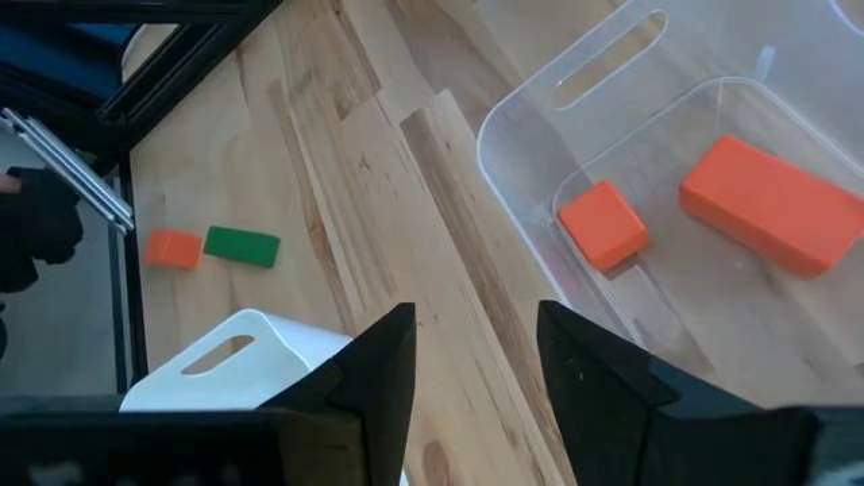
**After the orange block at pixel 604,227 and the green block at pixel 238,245 trade places, the orange block at pixel 604,227 ends up on which side of where it started in the image, left or right?
A. left
B. right**
A

**Suppose a caption reads 'the green block at pixel 238,245 appears on the right side of the orange block at pixel 604,227'. Is the caption in error?
A. yes
B. no**
A

